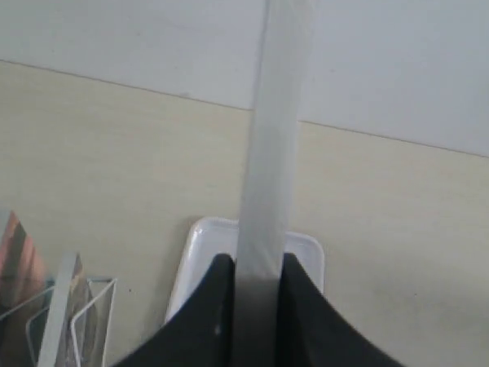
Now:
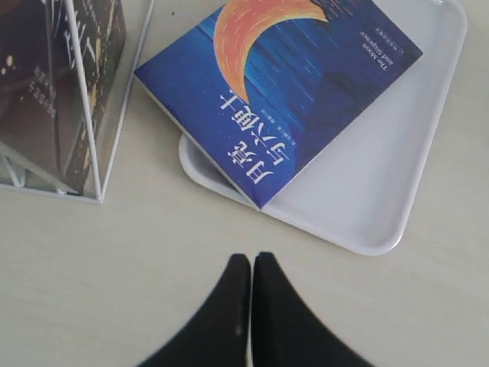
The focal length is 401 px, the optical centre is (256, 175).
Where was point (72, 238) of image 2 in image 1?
out of view
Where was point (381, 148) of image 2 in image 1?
hidden
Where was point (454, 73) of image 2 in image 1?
[328, 287]
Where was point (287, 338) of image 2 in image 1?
on the gripper
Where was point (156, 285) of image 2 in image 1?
out of view
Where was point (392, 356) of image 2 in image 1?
out of view
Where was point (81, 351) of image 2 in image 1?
out of view
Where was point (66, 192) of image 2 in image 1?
out of view
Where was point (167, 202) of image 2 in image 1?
out of view
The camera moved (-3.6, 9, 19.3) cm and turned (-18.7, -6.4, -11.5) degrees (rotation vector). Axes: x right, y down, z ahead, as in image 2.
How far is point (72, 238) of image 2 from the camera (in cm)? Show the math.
Match in image 1: out of view, so can't triangulate
Depth: about 31.0 cm
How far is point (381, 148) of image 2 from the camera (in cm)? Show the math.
Match in image 1: hidden, so can't triangulate
Depth: about 35.6 cm
